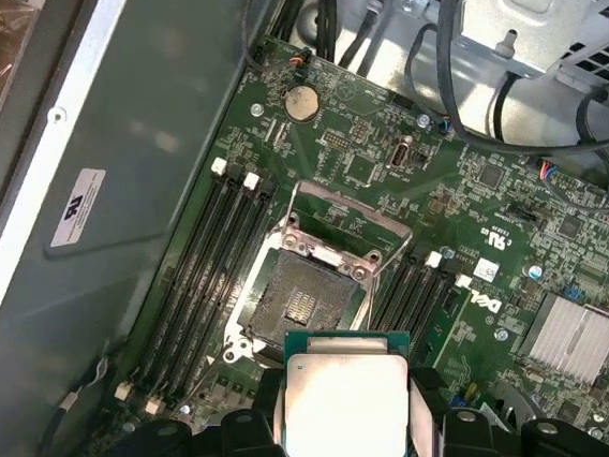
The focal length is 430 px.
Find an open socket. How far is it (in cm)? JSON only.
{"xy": [303, 297], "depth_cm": 26.3}
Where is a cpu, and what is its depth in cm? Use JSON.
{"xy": [345, 399], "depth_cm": 14.8}
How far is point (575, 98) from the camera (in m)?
0.272
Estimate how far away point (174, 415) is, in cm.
26.7
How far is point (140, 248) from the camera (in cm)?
23.0
